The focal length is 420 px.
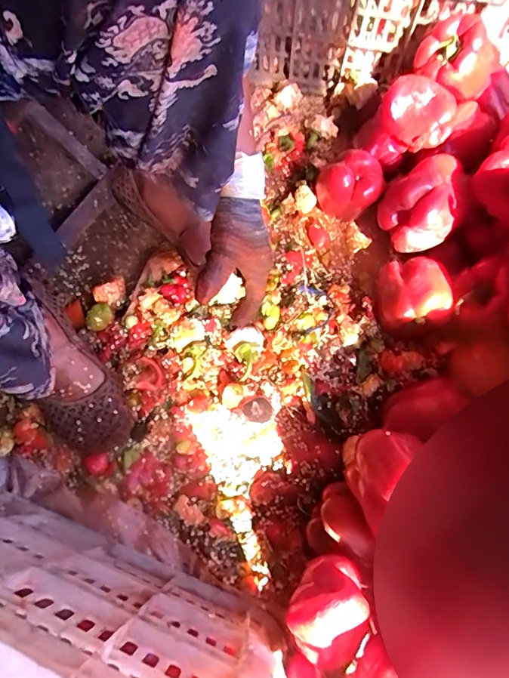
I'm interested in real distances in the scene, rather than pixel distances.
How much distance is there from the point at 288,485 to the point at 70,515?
24.9cm

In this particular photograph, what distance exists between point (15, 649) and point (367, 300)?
471 millimetres

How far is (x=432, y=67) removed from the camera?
55.0cm

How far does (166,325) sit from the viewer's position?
1.793ft

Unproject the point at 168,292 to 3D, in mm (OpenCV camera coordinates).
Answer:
(-113, -61, 556)

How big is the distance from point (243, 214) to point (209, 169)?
88mm

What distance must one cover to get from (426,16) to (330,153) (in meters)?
0.206

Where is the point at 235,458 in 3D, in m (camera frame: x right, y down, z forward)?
(-0.023, 0.144, 0.511)

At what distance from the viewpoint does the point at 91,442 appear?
0.496 m

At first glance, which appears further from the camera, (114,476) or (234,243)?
(114,476)

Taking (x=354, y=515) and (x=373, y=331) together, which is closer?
(x=354, y=515)

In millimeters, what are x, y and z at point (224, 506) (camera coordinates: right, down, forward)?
(-34, 190, 481)

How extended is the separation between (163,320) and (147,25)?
397 mm

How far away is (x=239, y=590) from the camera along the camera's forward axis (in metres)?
0.446

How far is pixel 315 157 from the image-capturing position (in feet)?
2.148

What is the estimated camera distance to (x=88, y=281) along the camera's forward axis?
594 mm

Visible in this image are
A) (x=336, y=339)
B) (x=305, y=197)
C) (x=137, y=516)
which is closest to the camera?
(x=137, y=516)

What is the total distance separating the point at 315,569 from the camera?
0.396 meters

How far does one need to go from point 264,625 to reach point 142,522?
0.552ft

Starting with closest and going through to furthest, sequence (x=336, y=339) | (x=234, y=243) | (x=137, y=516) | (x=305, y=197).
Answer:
(x=234, y=243), (x=137, y=516), (x=336, y=339), (x=305, y=197)

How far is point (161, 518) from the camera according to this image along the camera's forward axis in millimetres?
492

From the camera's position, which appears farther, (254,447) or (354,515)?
(254,447)

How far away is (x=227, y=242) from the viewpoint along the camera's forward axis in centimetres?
39.0
